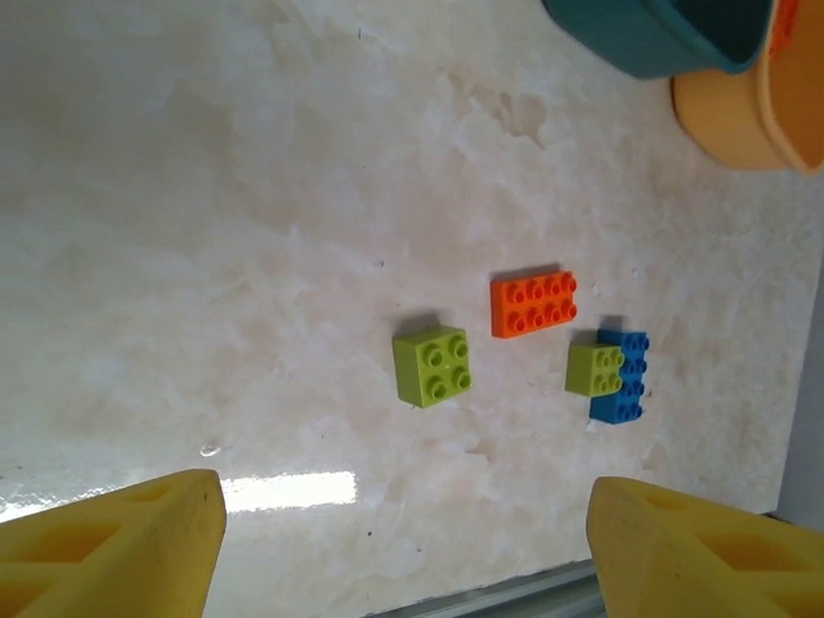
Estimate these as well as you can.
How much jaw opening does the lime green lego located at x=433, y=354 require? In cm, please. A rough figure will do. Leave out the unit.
4
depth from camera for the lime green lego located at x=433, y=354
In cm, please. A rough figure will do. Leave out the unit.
24
